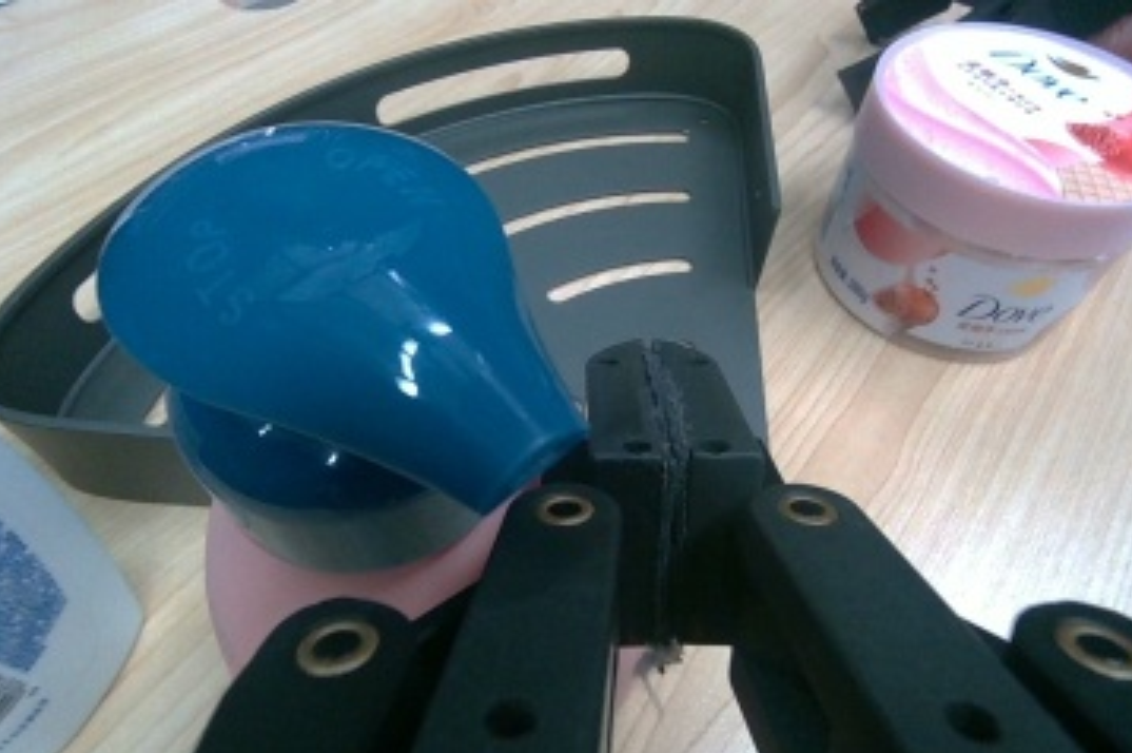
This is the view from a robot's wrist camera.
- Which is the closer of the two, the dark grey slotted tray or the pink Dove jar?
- the pink Dove jar
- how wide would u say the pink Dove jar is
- 8.4cm
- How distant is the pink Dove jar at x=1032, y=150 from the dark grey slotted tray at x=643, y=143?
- 15.4cm
